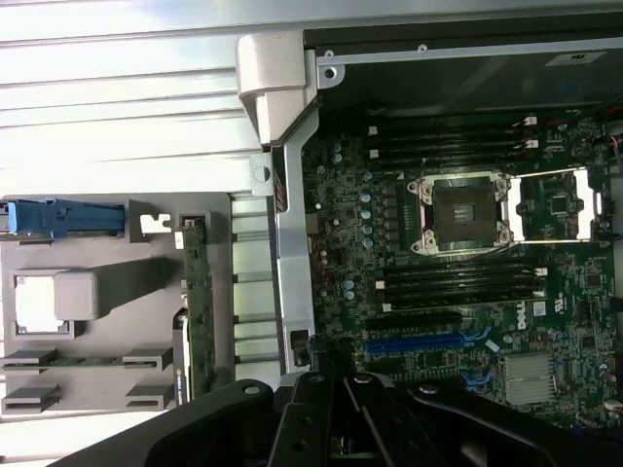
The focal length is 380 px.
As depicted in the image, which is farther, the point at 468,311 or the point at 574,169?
the point at 468,311

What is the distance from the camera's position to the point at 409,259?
1.157ft

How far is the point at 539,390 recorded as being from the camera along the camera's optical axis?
356 mm

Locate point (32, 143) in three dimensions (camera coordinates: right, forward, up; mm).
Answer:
(-269, 366, 92)

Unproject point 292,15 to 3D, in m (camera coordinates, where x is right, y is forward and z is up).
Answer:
(-0.017, 0.361, 0.212)

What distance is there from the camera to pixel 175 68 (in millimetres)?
364

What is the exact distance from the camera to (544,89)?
0.967 feet

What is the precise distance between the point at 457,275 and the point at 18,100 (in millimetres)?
449

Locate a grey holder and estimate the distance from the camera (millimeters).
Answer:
(98,293), 226 millimeters

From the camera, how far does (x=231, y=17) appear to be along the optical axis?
1.186ft

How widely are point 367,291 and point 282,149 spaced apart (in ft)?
0.59

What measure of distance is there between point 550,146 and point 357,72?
0.24 metres

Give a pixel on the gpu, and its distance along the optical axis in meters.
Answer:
(200, 311), 0.309 meters

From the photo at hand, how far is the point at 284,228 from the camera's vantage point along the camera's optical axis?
0.22m

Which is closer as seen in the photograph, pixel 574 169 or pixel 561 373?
pixel 574 169

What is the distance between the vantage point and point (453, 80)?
251 millimetres

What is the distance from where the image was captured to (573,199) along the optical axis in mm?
343

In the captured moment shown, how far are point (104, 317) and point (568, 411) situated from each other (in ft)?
1.48

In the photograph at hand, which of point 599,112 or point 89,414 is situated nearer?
point 599,112
